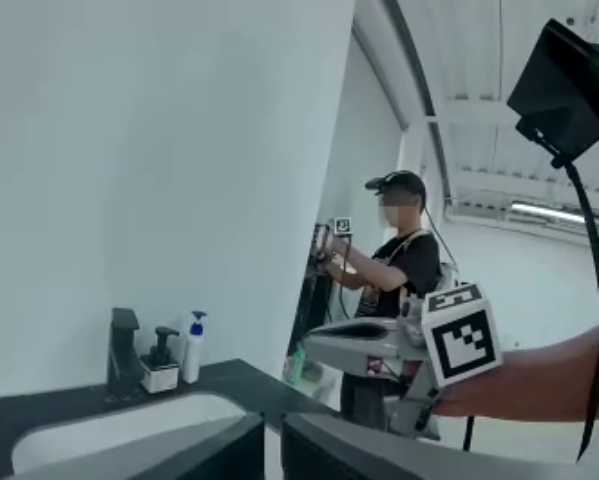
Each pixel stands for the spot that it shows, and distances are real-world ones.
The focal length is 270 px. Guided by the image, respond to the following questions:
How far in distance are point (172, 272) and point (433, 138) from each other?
9.556ft

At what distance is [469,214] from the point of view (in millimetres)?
3874

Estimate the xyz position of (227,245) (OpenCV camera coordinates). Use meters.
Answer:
(-0.188, 0.012, 0.697)

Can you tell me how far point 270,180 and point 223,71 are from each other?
31.8 cm

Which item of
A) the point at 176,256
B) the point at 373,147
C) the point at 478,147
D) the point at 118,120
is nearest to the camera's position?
the point at 118,120

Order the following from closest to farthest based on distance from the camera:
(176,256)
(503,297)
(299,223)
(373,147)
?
(176,256) < (299,223) < (373,147) < (503,297)

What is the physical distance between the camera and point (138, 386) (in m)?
0.465

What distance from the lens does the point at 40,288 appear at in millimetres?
348

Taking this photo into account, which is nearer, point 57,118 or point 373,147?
point 57,118

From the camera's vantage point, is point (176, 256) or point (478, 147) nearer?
point (176, 256)

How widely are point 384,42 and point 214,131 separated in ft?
4.842

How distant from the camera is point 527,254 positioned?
3.299 meters

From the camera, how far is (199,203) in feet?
2.020

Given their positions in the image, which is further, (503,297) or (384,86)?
(503,297)

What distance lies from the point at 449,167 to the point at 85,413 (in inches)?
145.74

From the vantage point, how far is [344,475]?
0.198ft

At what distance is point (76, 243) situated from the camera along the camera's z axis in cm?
40.0

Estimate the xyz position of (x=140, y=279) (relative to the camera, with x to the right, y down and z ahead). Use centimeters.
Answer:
(-33.1, 7.6, 50.9)

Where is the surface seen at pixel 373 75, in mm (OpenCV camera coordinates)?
(514, -1136, 1773)

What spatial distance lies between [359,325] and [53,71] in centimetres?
61.2

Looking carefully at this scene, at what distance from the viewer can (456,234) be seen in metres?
3.856

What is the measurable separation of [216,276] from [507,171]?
3.641 meters

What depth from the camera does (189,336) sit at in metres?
0.572
